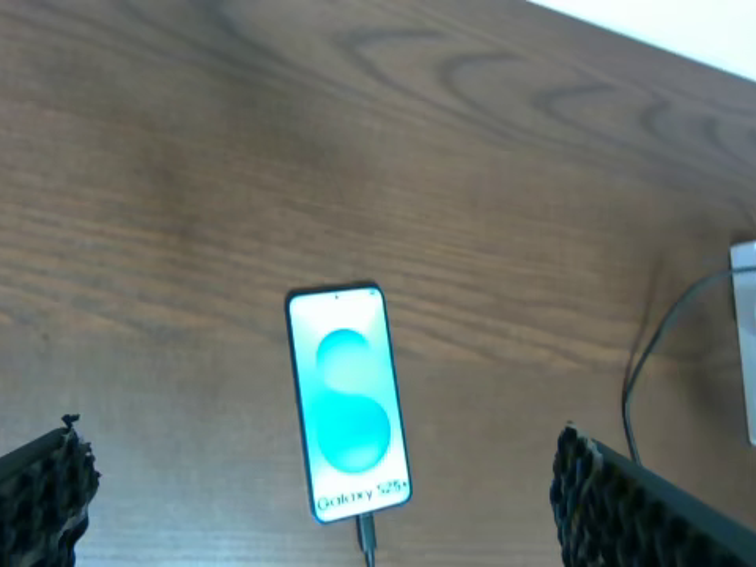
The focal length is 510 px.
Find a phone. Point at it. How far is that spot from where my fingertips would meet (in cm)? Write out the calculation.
Where the fingertips would meet: pixel (323, 465), depth ≈ 9.5 cm
Phone: pixel (336, 315), depth ≈ 36.9 cm
Ahead = object depth - fingertip depth = 36.9 - 9.5 = 27.4 cm
Right of the fingertips ≈ 0.6 cm
Down from the fingertips ≈ -1.1 cm
Distance = sqrt(ahead^2 + right^2 + down^2) = sqrt(27.4^2 + 0.6^2 + (-1.1)^2) = 27.4 cm
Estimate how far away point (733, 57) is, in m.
0.562
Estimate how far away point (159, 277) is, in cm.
34.0
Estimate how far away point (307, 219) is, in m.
0.382
